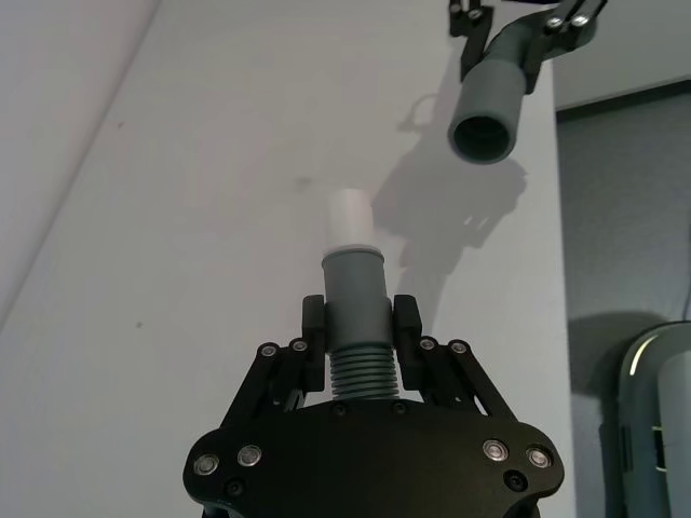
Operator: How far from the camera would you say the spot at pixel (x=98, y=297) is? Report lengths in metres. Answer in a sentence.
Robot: The spot at pixel (x=98, y=297) has a depth from the camera of 0.386 metres.
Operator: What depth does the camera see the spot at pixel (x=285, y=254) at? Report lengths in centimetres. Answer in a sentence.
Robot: The depth of the spot at pixel (x=285, y=254) is 32.6 centimetres.
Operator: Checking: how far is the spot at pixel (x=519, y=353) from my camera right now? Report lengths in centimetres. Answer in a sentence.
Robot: The spot at pixel (x=519, y=353) sits 24.2 centimetres from the camera.
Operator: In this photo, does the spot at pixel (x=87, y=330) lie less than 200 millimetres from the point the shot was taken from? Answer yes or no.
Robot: No
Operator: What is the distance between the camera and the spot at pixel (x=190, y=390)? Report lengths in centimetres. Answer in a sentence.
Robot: The range from the camera to the spot at pixel (x=190, y=390) is 31.2 centimetres.
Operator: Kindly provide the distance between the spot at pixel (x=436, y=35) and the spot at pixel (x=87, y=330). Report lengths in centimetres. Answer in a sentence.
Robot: Taking depth into account, the spot at pixel (x=436, y=35) and the spot at pixel (x=87, y=330) are 39.8 centimetres apart.
